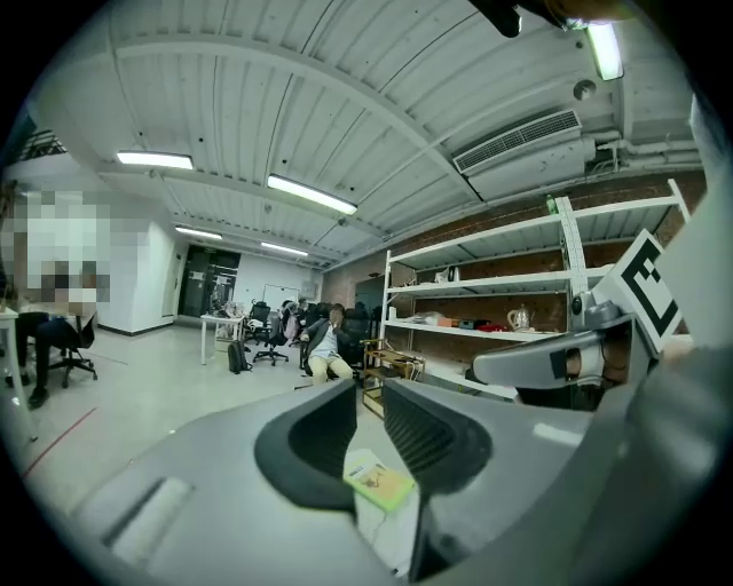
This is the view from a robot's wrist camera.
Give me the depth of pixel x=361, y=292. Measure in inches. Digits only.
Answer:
123.3
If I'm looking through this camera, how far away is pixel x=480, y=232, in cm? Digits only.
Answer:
128.1
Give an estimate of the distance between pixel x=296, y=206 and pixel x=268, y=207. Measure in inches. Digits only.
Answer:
31.5
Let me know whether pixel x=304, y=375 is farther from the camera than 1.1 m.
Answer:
Yes
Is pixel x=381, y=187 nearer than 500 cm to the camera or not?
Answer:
Yes
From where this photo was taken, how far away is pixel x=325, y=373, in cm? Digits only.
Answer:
158.3
